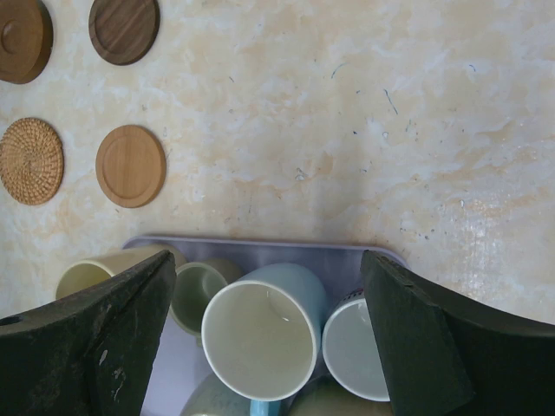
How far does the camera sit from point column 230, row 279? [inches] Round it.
12

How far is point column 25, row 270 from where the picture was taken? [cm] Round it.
44

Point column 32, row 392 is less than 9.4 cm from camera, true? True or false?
true

